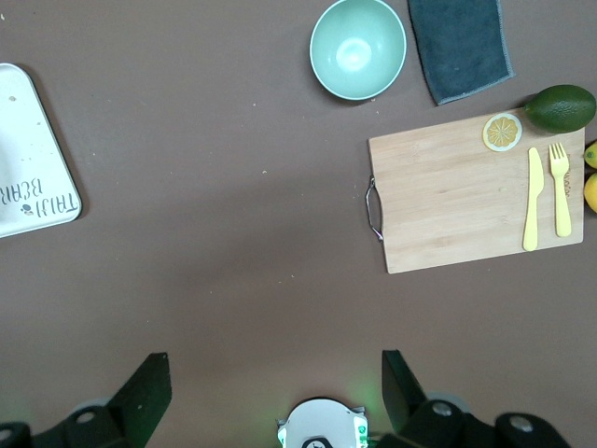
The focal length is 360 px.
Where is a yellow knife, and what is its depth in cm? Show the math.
Location: (535, 168)
Edges: (530, 250), (537, 152)
Span in pixels = sqrt((537 - 530)^2 + (250 - 152)^2) = 98 px
Real span ≈ 16.5 cm
Distance from the camera = focal length * real span / span in pixels = 360 * 16.5 / 98 = 60.6 cm
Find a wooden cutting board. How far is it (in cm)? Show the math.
Location: (454, 195)
Edges: (472, 118), (494, 255)
Span in pixels = sqrt((494 - 472)^2 + (255 - 118)^2) = 139 px
Real span ≈ 23.5 cm
Distance from the camera = focal length * real span / span in pixels = 360 * 23.5 / 139 = 60.9 cm
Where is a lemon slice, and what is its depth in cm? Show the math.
Location: (502, 131)
Edges: (482, 132), (521, 132)
Span in pixels = 521 - 482 = 39 px
Real span ≈ 6.0 cm
Distance from the camera = focal length * real span / span in pixels = 360 * 6.0 / 39 = 55.4 cm
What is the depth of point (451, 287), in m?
0.645
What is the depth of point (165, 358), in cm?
15.0
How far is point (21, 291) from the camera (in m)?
0.690
